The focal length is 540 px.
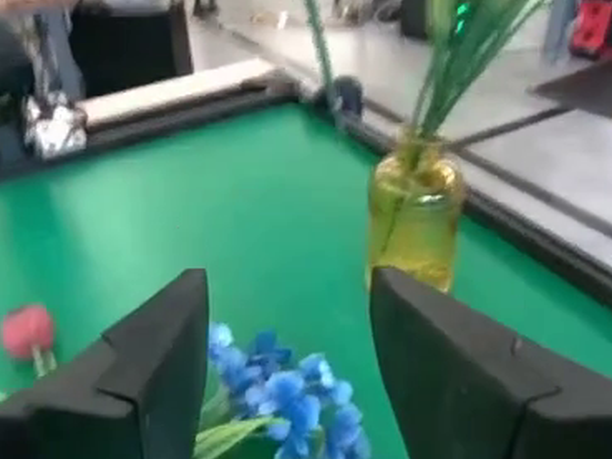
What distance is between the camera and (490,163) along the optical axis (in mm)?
2207

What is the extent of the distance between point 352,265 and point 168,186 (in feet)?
0.737

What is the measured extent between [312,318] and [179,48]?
7.691 feet

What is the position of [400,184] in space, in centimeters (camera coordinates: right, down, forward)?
(6.3, -3.1, 37.6)

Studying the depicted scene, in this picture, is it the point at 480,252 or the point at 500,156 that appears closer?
the point at 480,252

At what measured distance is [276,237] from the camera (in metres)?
0.484

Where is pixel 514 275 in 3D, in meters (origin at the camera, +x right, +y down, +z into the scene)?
(0.159, 0.035, 0.441)

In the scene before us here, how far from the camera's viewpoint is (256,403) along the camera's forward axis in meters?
0.303

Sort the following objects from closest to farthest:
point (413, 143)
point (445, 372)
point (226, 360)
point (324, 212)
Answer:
point (445, 372), point (226, 360), point (413, 143), point (324, 212)

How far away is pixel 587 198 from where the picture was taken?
6.606 ft

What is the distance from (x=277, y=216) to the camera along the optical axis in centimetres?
51.2

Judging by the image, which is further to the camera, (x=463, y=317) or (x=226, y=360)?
(x=226, y=360)

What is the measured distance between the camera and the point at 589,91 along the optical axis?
106.02 inches

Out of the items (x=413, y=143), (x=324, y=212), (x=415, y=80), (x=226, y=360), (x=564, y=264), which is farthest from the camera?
(x=415, y=80)

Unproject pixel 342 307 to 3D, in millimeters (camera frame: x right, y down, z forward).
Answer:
(26, 58, 416)

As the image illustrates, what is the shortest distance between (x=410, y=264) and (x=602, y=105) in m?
2.563

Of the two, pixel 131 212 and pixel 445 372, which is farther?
pixel 131 212

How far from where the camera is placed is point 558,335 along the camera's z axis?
0.394 m

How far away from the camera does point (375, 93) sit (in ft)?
9.122

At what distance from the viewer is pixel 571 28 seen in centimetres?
301.6

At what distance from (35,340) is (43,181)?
0.278 meters

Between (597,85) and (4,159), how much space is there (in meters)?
2.864

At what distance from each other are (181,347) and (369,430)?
0.283 metres
